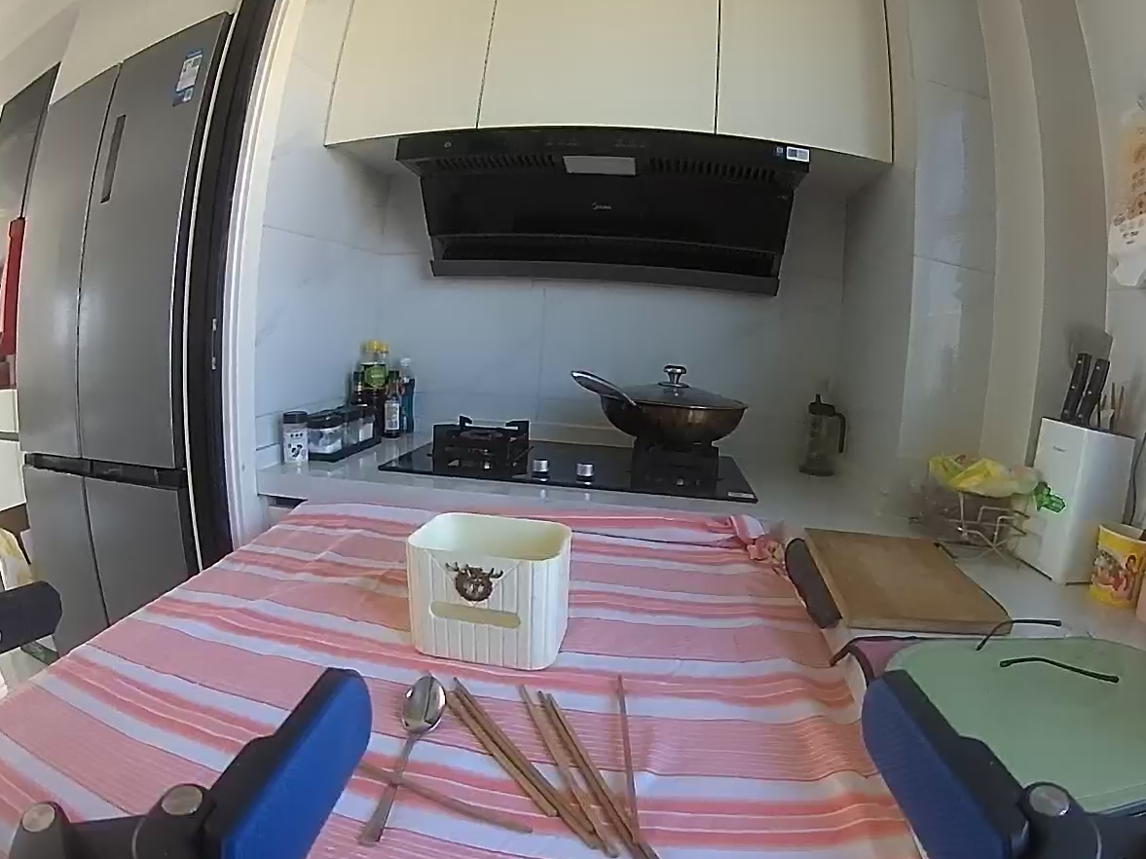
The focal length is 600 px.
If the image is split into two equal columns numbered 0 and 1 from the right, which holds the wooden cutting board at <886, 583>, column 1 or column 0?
column 0

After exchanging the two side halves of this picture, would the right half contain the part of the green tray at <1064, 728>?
no

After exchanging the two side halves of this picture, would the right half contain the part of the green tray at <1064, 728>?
no

